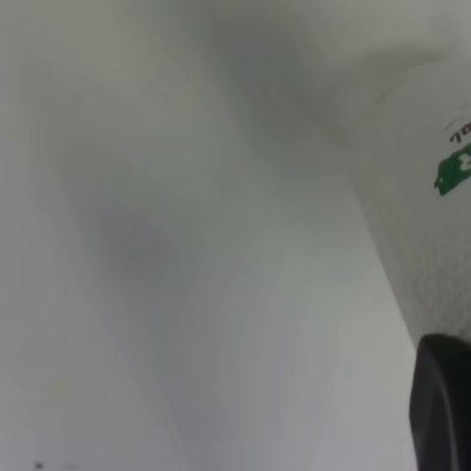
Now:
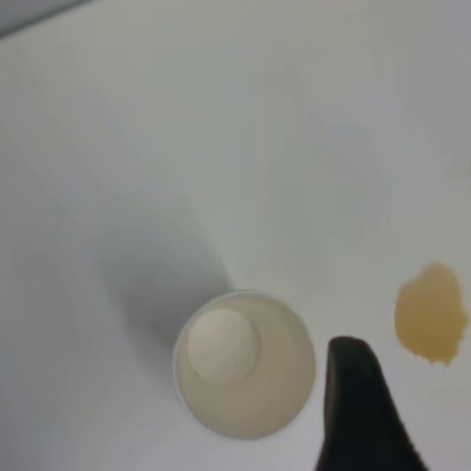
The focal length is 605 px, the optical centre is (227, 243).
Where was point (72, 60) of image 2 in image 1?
out of view
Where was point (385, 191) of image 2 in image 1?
out of view
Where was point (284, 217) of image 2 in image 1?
out of view
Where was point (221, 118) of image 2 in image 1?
out of view
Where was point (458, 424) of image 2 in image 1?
out of view
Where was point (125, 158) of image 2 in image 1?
out of view
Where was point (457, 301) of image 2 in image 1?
out of view
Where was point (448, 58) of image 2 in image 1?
out of view
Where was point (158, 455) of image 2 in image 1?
[301, 281]
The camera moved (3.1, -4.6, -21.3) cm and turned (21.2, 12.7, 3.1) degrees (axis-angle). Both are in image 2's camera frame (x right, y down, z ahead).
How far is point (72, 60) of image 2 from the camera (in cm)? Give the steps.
In image 1: out of view, so can't triangulate
Depth by eye ≈ 46.1 cm
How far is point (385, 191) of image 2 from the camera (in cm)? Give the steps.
In image 1: out of view, so can't triangulate
Depth by eye ≈ 49.6 cm
